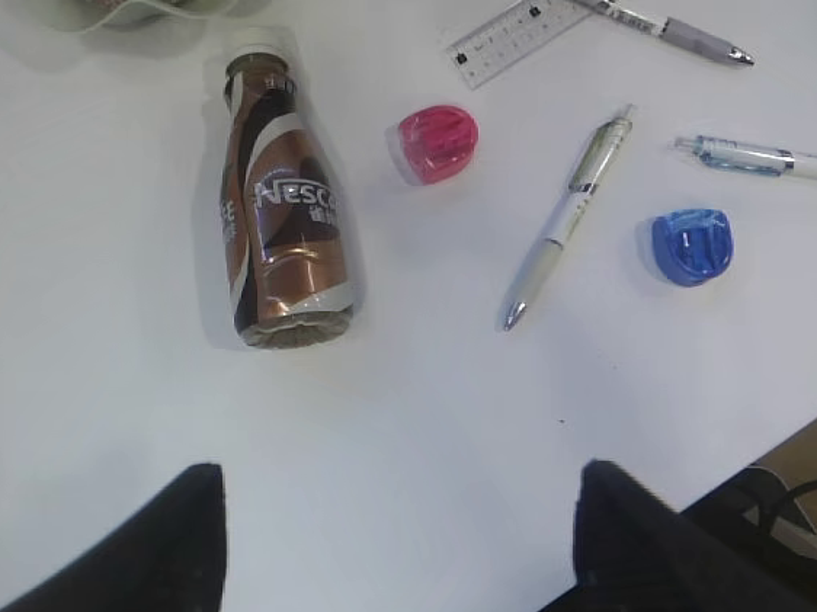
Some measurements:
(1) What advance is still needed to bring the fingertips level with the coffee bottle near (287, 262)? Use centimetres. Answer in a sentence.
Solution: Along the gripper's pointing direction, the coffee bottle near (287, 262) lies ahead of the fingertips by 21.6 cm.
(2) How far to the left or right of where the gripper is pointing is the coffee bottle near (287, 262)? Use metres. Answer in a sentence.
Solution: Centering the tool tip on the coffee bottle near (287, 262) calls for a sideways translation of 0.051 m left.
